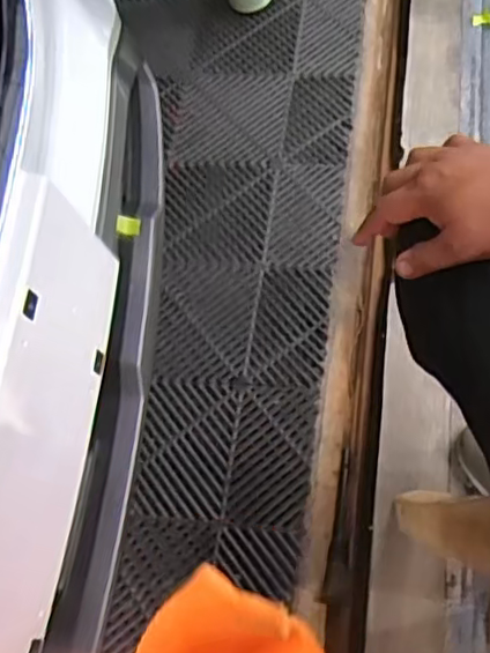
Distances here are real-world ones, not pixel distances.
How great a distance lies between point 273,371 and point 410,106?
607mm

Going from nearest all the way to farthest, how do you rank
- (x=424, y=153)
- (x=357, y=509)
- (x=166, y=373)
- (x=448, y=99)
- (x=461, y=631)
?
(x=424, y=153) → (x=461, y=631) → (x=357, y=509) → (x=166, y=373) → (x=448, y=99)

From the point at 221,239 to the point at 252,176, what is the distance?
13.4 centimetres

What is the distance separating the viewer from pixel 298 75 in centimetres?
132.9

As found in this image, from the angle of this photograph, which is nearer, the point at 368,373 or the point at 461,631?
the point at 461,631

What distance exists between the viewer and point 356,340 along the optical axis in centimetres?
112.3

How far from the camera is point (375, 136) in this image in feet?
4.338

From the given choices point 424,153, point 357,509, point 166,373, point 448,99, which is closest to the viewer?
point 424,153

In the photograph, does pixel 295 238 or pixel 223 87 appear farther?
pixel 223 87

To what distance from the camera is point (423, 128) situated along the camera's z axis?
1239 millimetres

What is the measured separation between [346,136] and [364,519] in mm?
656

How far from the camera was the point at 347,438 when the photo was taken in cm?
105.8

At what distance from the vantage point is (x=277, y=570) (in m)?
0.965

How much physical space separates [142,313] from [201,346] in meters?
0.357

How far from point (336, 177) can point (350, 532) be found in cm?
57.7

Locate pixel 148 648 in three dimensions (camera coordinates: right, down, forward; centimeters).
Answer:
(-6.4, 22.0, 51.7)

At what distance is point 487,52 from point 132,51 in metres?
0.720

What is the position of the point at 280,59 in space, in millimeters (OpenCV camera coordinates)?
(67, -502, 1355)

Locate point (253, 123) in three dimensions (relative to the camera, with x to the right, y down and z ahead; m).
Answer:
(0.016, -0.361, 1.288)

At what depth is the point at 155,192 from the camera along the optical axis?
0.821m

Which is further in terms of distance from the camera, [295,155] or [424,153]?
[295,155]

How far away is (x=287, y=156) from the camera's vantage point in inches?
49.25

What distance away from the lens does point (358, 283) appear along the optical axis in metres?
1.151
